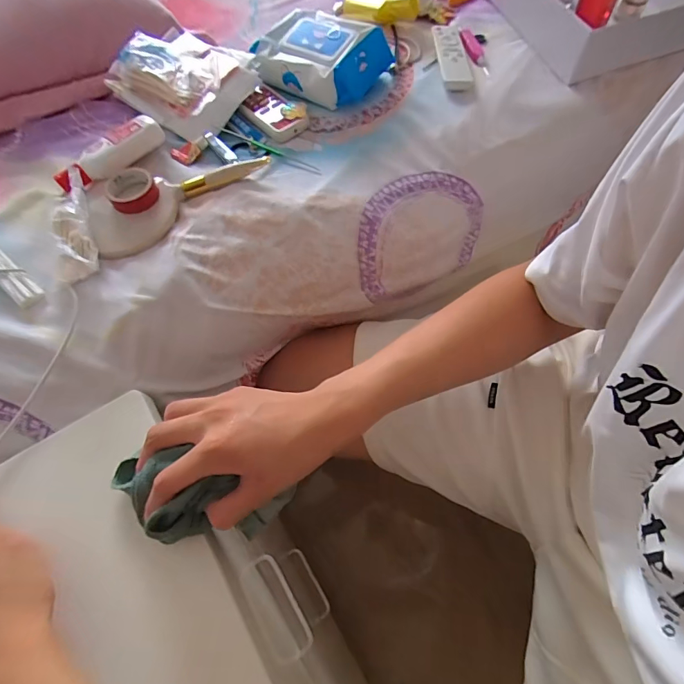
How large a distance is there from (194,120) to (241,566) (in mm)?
532

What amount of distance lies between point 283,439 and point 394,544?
1334 millimetres

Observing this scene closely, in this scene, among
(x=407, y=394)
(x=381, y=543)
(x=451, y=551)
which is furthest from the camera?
(x=381, y=543)

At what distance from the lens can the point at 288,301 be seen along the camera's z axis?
471 millimetres

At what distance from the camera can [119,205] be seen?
1.499ft

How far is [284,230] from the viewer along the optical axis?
1.506 feet

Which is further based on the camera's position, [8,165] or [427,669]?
[427,669]

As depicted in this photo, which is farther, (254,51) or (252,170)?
(254,51)

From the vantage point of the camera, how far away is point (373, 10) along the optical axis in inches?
24.43

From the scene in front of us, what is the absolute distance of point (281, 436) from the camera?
311 mm

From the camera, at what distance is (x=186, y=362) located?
1.465ft

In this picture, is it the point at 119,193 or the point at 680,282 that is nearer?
the point at 680,282

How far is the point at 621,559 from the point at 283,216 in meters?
0.45

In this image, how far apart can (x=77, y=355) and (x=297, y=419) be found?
245 millimetres

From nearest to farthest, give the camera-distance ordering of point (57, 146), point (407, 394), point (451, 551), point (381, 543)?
point (407, 394) → point (57, 146) → point (451, 551) → point (381, 543)

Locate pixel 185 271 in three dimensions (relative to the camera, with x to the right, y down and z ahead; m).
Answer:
(-0.162, -0.073, 0.435)

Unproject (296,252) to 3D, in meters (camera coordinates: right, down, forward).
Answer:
(-0.050, -0.101, 0.464)

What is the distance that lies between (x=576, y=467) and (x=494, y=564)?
0.53m

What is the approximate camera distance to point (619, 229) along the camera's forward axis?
27.4 centimetres

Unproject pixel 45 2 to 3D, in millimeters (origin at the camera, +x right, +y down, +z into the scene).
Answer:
(-391, -450, 562)

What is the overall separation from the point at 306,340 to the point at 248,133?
28.1 cm

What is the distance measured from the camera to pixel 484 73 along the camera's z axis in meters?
0.56

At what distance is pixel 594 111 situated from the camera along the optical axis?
0.54m
